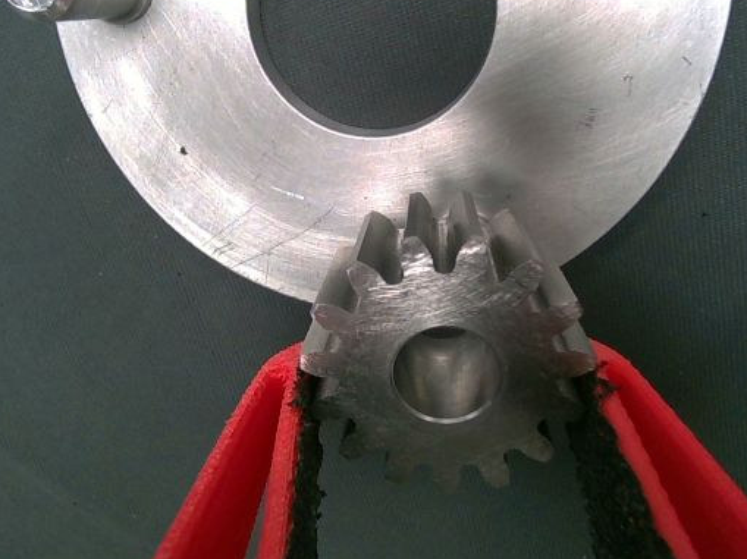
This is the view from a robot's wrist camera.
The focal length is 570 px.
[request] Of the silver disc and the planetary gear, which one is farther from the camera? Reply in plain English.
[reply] That would be the silver disc.
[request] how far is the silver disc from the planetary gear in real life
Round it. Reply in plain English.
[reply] 6 centimeters
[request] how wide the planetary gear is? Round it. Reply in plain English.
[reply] About 4 centimeters, judging by the image.
